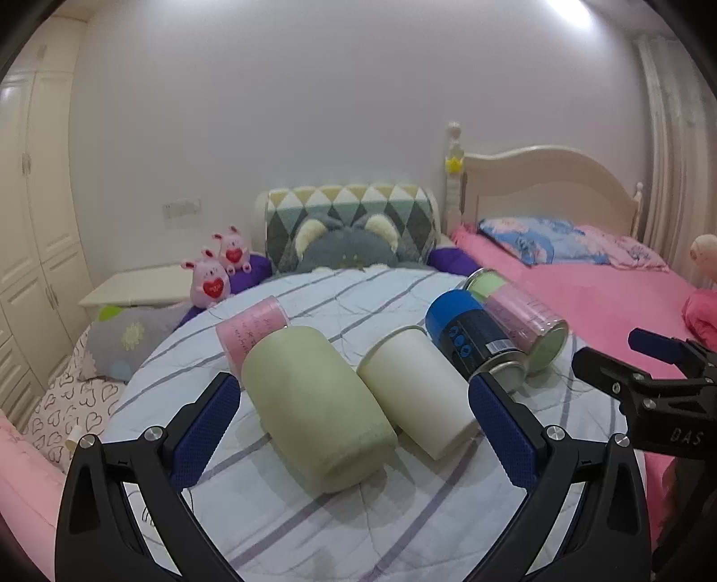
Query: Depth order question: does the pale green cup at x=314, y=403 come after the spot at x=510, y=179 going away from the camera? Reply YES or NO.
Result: NO
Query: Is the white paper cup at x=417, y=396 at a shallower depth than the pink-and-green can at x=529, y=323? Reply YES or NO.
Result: YES
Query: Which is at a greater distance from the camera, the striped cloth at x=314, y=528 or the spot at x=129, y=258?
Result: The farther one is the spot at x=129, y=258.
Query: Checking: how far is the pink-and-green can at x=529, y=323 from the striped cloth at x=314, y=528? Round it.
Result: Straight line: 24 centimeters.
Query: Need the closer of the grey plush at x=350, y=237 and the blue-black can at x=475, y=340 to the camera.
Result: It looks like the blue-black can is nearer.
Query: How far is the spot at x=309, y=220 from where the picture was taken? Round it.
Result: That's 95 centimeters.
